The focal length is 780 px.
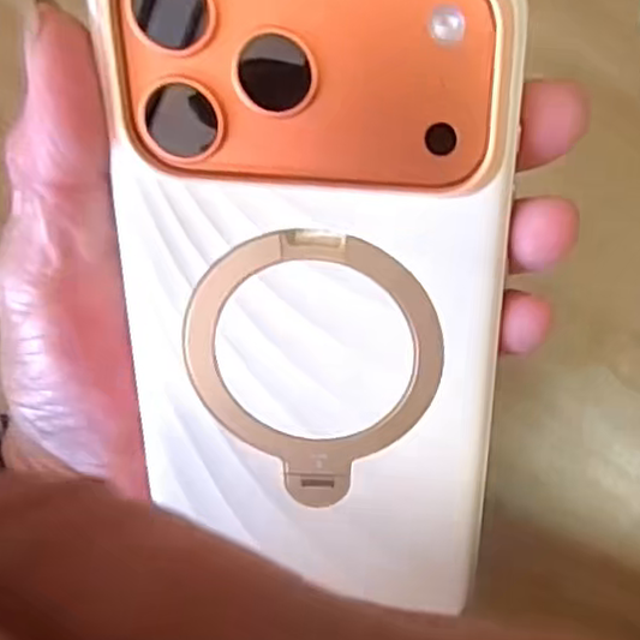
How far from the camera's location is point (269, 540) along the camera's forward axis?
0.623 feet

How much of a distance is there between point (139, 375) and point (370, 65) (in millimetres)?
82

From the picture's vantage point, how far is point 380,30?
0.149 m

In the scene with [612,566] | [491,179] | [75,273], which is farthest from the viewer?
[612,566]

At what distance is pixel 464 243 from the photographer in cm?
15.9

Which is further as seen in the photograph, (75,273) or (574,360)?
(574,360)

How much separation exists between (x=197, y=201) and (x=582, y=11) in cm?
17.0

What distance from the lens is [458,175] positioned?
0.506ft

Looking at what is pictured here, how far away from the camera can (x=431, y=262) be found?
0.161 m

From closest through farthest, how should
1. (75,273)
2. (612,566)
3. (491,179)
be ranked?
(491,179) < (75,273) < (612,566)

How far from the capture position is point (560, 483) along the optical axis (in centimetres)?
24.5

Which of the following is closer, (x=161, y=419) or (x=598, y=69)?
(x=161, y=419)

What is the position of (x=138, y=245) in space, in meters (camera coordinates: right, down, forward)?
(-0.035, -0.014, 0.169)

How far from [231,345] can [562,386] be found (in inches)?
4.98

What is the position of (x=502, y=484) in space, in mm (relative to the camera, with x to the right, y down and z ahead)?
(59, 54, 246)

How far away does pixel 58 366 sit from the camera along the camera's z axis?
18.6cm

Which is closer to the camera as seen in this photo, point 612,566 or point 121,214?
point 121,214

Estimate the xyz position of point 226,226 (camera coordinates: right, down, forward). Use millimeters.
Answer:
(-17, -18, 164)

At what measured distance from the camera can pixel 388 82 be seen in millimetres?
152

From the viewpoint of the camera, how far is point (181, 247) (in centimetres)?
16.7

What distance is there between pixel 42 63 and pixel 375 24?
58 mm

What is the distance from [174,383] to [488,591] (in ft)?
0.420

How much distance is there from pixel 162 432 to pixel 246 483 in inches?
0.86
